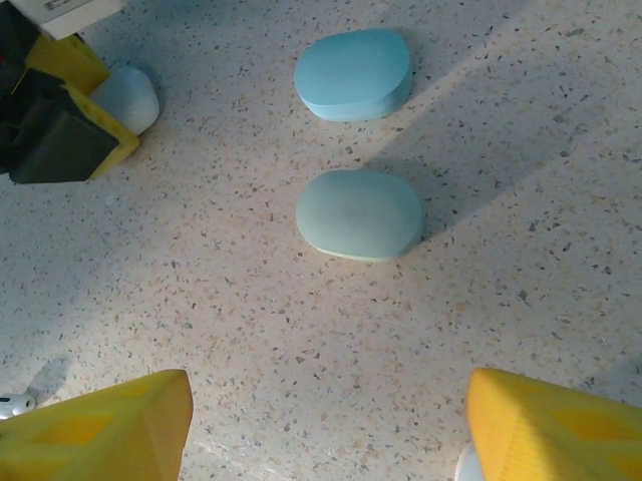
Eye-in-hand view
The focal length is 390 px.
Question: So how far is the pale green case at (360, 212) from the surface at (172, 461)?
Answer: approximately 12.1 centimeters

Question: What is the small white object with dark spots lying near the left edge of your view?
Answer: It looks like a wireless earbud.

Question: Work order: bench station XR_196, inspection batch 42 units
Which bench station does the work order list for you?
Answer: The work order lists bench station XR_196.

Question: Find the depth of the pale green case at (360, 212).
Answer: approximately 17.6 centimeters

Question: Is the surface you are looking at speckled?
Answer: Yes, it has many small specks.

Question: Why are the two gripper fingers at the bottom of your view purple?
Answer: They're yellow, not purple.

